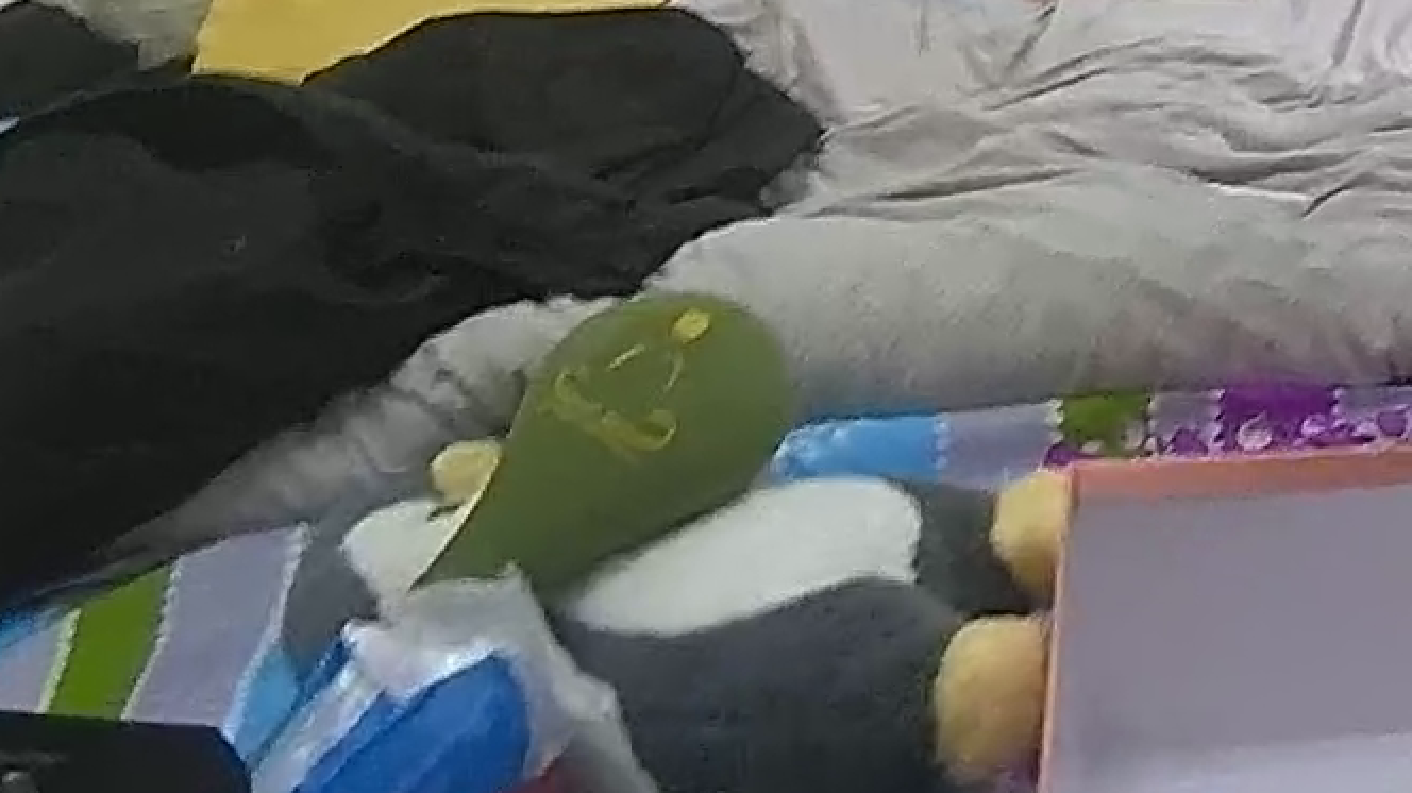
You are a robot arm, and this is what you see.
Q1. If a pointer landed on the green fan when it was meant for the black coat, which direction would correct it, right or left?
A1. left

Q2. If a detector's box slid from the green fan onto the black coat by mistake, did it slide left or right?
A2. left

